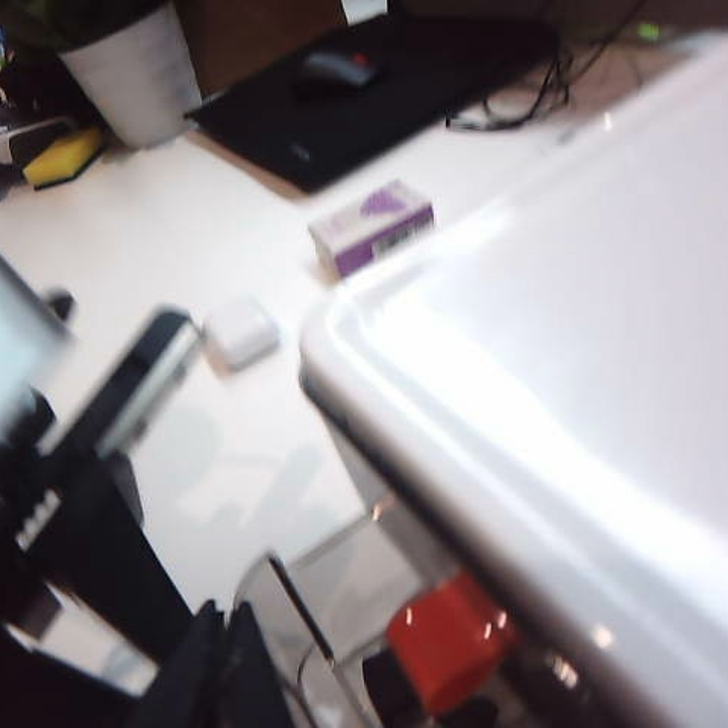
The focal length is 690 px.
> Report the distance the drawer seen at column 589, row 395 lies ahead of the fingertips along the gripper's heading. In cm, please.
3.0 cm
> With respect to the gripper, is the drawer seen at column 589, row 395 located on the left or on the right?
right
